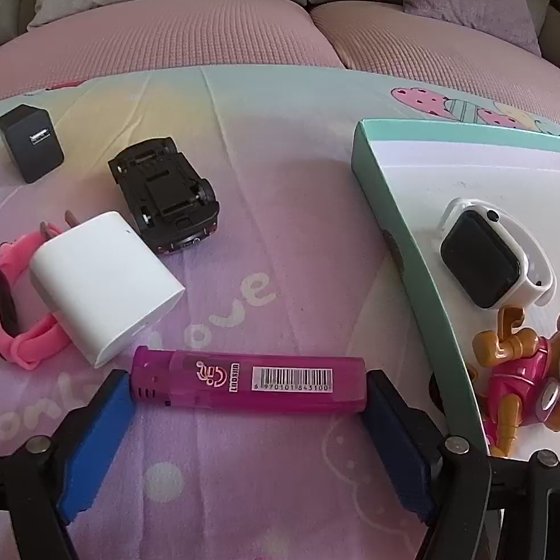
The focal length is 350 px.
Question: Quick one: in the image, is the white watch at pixel 495,254 right of the white charger at pixel 107,280 or left of it?
Answer: Right

Question: Against the black charger at pixel 32,149 as a reference, what is the depth of the white charger at pixel 107,280 relative to the camera? Answer farther or closer.
Answer: Closer

Question: Horizontally speaking, does the teal tray at pixel 402,243 need to move left or right to be in the middle of the image?
Answer: Left

Question: When the white watch at pixel 495,254 is moved to the black charger at pixel 32,149, does it go right or left in the photo?
Answer: Left

Question: Suppose the black charger at pixel 32,149 doesn't move. Would the white watch at pixel 495,254 have to travel farther from the camera or closer to the camera to reach it?
Answer: Farther

Question: Compared to the pink wristband at pixel 6,304, is the black charger at pixel 32,149 down or up on screen?
Answer: Up

